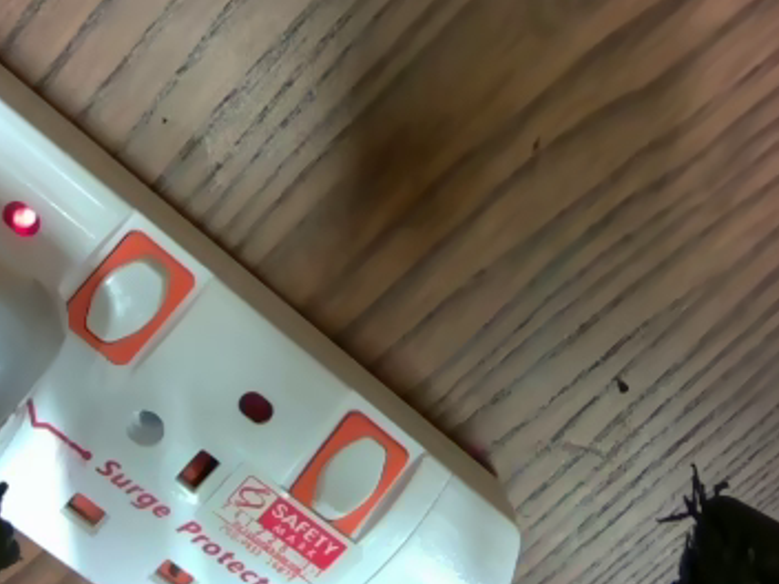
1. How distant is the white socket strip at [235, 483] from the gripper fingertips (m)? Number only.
0.050
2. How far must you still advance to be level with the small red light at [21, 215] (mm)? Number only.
50
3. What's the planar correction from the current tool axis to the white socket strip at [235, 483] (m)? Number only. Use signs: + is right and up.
(-0.021, -0.025)
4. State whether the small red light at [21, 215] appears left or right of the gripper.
left
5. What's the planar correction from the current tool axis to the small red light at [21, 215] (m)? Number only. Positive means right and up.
(-0.059, 0.026)
